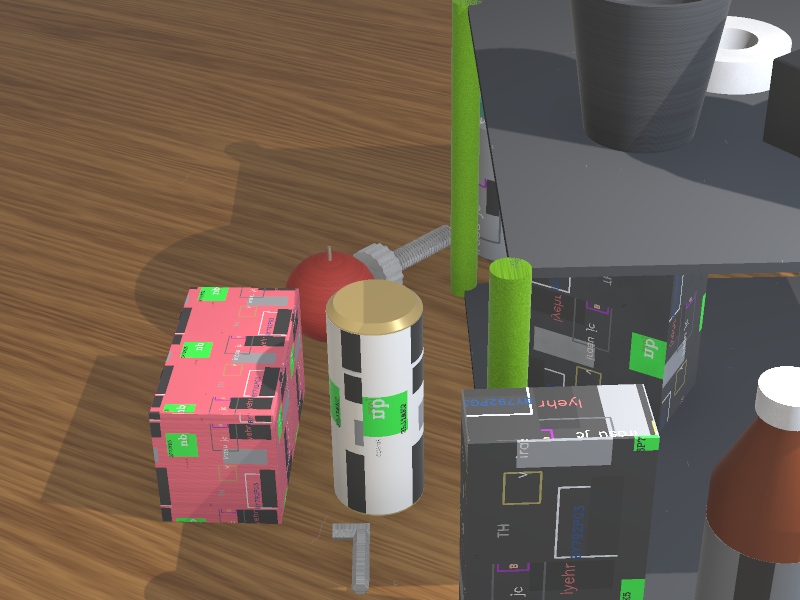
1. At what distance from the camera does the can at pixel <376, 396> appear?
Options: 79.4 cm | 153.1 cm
79.4 cm
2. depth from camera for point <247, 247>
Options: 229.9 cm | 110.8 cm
110.8 cm
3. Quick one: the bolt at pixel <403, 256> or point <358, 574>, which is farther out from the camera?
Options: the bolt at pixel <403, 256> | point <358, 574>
the bolt at pixel <403, 256>
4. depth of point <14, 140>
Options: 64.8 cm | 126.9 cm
126.9 cm
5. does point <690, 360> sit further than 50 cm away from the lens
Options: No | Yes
Yes
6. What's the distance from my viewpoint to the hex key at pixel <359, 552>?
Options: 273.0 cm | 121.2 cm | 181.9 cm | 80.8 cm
80.8 cm
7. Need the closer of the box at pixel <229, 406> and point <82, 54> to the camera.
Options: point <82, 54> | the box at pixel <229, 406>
the box at pixel <229, 406>
